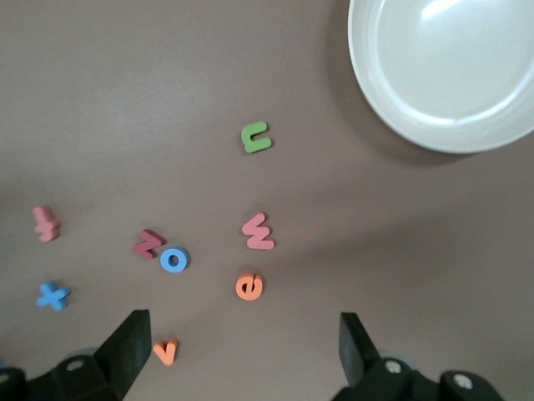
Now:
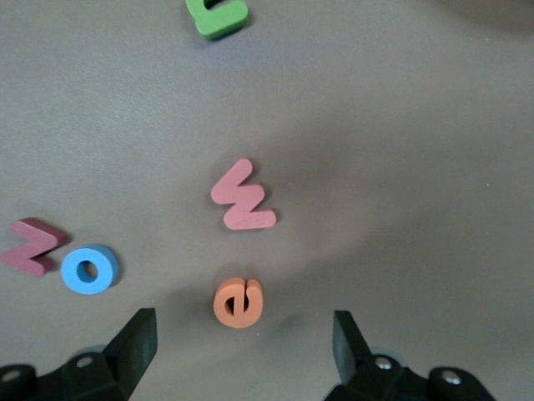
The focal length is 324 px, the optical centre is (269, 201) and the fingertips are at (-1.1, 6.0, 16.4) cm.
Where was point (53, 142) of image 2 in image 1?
[164, 191]
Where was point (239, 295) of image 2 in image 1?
[250, 282]
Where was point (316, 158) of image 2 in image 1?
[299, 215]
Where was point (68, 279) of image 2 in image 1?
[163, 263]
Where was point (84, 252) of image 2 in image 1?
[173, 250]
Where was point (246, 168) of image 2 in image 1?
[261, 217]
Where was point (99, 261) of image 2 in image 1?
[180, 256]
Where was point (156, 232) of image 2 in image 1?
[210, 244]
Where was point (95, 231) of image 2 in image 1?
[179, 240]
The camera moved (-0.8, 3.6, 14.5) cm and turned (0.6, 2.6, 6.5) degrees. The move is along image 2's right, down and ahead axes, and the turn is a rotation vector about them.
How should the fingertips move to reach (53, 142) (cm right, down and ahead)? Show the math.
Same point in image 1: (164, 191)
Lens distortion: small
Corrected for the turn = (164, 191) rotated by (-0.6, -2.6, -6.5) degrees = (147, 207)
Parallax in x = 147 − 53 = 94 px
Pixels from centre = 147 − 269 = -122 px
Depth = (focal length × move right − pixels from centre × move ahead) ÷ parallax = (324 × (-0.8) − (-122) × 14.5) ÷ 94 = (-259.2 − (-1769)) ÷ 94 = 1509.8 ÷ 94 = 16.1 cm
Right of the camera = (x − centre x) × depth ÷ focal length = (53 − 269) × 16.1 ÷ 324 = -10.7 cm
Down from the camera = (y − centre y) × depth ÷ focal length = (142 − 201) × 16.1 ÷ 324 = -2.9 cm
From the fingertips = (right, down, depth) − fingertips = (-10.7, -2.9, 16.1) − (-1.1, 6.0, 16.4) = (-9.6, -8.9, -0.3) cm
Would closing now pinch that exact spot? no
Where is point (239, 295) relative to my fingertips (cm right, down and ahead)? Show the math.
Same point in image 1: (250, 282)
Lens distortion: small
Corrected for the turn = (250, 282) rotated by (-0.6, -2.6, -6.5) degrees = (245, 288)
Parallax in y = 288 − 295 = -7 px, too small to triangulate
Depth by eye ≈ 16.5 cm
Right of the camera = (x − centre x) × depth ÷ focal length = (239 − 269) × 16.5 ÷ 324 = -1.5 cm
Down from the camera = (y − centre y) × depth ÷ focal length = (295 − 201) × 16.5 ÷ 324 = 4.8 cm
From the fingertips = (right, down, depth) − fingertips = (-1.5, 4.8, 16.5) − (-1.1, 6.0, 16.4) = (-0.4, -1.2, 0.1) cm
Would closing now pinch that exact spot? maybe
